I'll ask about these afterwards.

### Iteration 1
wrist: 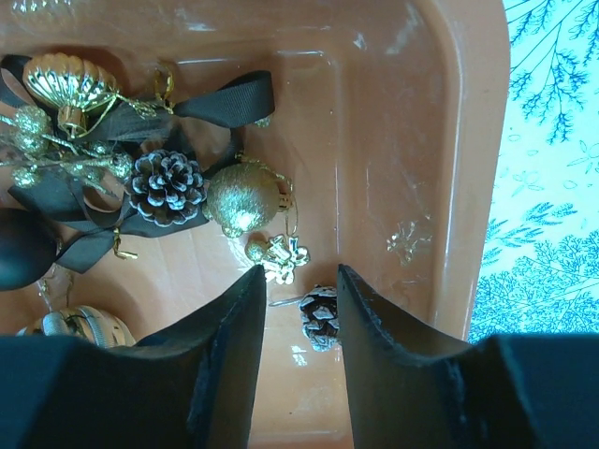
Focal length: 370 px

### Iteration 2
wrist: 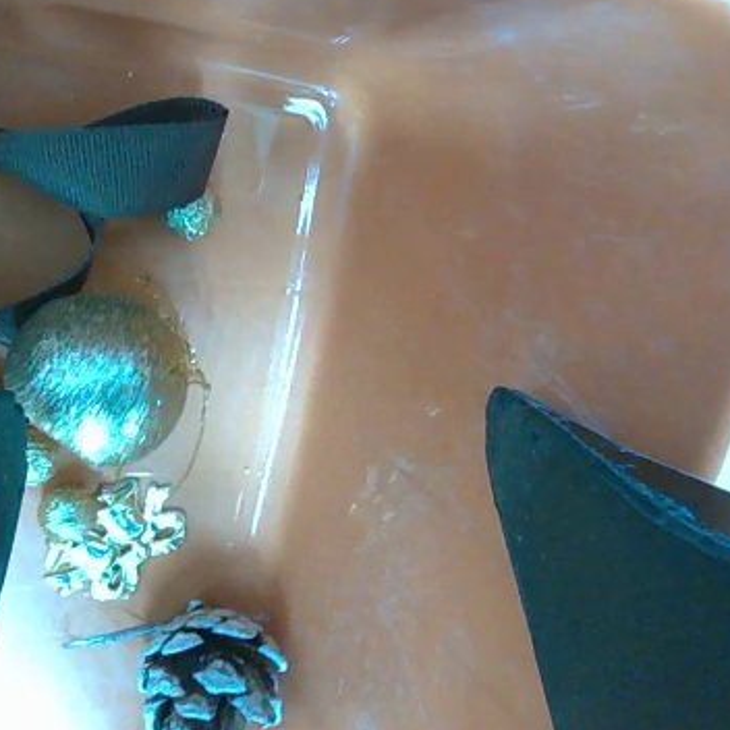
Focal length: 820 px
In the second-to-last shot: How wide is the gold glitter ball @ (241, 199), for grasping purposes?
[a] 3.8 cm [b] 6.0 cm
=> a
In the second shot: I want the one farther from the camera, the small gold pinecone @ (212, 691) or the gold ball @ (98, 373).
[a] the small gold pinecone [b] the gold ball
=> a
